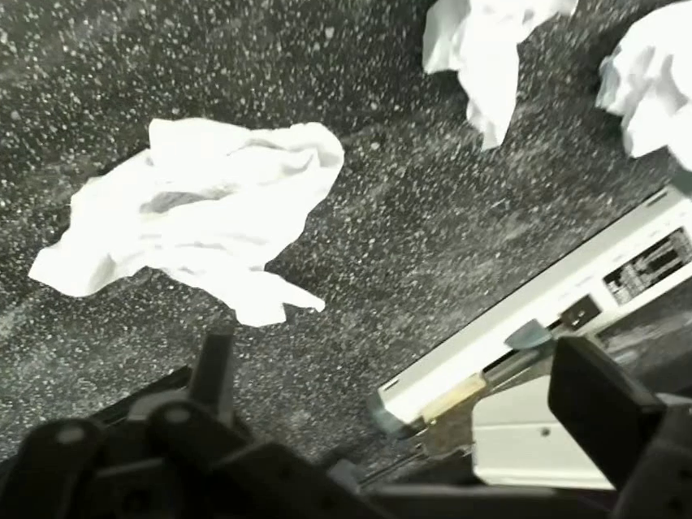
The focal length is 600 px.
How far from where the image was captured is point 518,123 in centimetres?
38.8

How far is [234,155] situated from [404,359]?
252 mm

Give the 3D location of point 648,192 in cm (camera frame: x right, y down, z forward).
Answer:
(21.3, -4.7, 45.1)

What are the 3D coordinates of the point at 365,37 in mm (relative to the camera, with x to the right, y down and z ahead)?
(10, -120, 328)

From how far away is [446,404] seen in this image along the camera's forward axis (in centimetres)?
50.1

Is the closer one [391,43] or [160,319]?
[391,43]

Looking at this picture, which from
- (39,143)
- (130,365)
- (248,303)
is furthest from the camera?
(130,365)

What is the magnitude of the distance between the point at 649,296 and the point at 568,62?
21.3 cm

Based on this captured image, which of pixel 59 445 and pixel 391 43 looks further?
pixel 391 43

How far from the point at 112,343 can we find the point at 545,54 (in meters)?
0.335

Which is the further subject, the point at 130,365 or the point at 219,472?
the point at 130,365

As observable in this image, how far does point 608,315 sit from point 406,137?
0.236 meters

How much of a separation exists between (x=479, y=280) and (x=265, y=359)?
0.173 m

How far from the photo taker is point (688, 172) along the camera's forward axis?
44.0 centimetres

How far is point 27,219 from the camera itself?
334 mm

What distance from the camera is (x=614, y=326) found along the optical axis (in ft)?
1.757

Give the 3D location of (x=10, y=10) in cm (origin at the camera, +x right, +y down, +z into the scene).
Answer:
(-16.0, -11.9, 27.1)

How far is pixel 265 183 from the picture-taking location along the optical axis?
12.80 inches

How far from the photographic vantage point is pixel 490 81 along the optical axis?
1.118 feet

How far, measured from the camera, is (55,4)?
0.276m

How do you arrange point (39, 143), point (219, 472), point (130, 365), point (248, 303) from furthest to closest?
point (130, 365)
point (248, 303)
point (39, 143)
point (219, 472)

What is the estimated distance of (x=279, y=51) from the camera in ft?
1.048

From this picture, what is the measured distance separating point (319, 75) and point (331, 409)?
29.2 centimetres
